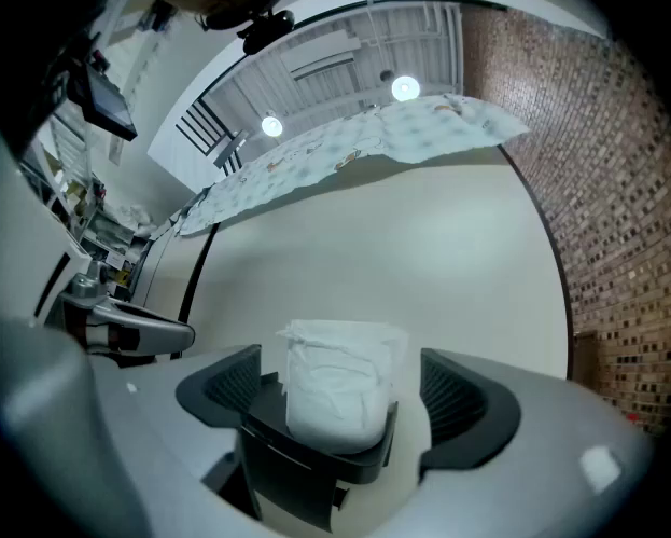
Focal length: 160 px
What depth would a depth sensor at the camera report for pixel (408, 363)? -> roughly 15.9 cm
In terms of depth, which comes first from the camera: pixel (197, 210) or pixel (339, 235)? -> pixel (339, 235)
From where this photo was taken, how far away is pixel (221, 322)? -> roughly 32.8 cm
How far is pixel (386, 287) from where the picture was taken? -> roughly 20.3 cm
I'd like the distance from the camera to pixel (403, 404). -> roughly 14.3 cm
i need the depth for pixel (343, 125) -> roughly 41.9 cm
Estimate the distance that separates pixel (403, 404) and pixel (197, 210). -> roughly 108.1 cm
